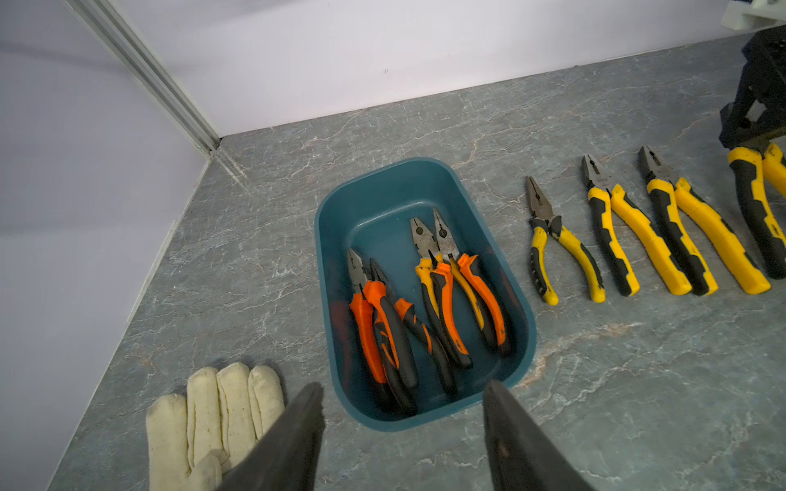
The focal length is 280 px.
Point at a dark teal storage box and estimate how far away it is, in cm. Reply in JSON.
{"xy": [382, 183], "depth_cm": 34.0}
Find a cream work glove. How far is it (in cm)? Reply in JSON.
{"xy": [213, 407], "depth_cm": 27.6}
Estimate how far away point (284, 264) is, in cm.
36.9
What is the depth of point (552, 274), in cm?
29.1
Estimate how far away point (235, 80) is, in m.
0.51
